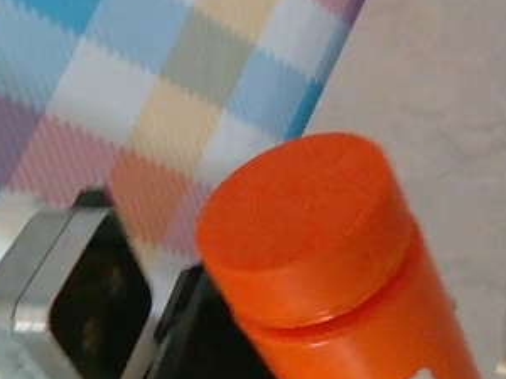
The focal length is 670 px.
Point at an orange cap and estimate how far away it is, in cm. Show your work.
Pixel: (309, 226)
Endpoints: (212, 279), (398, 186)
Size in pixels = sqrt((398 - 212)^2 + (279 - 186)^2) = 208 px
Physical size ≈ 4.6 cm
Distance from the camera = focal length * physical size / size in pixels = 670 * 4.6 / 208 = 14.8 cm
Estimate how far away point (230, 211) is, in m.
0.159
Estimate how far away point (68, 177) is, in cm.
70.1
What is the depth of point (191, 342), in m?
0.216
